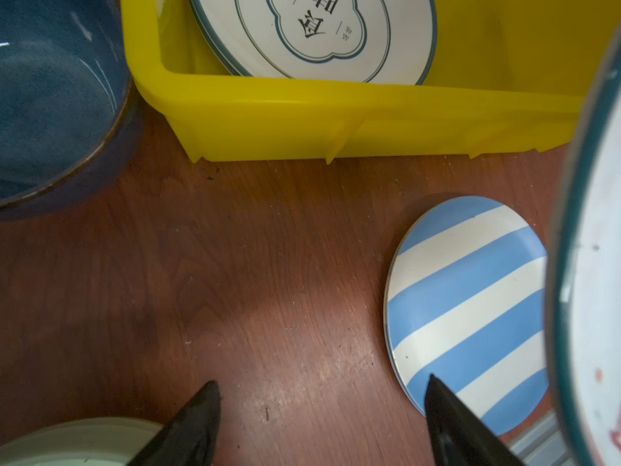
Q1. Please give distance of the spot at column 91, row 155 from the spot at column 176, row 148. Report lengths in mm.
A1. 78 millimetres

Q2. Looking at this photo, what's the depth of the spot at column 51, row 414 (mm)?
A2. 163 millimetres

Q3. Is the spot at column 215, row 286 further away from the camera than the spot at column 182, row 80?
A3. yep

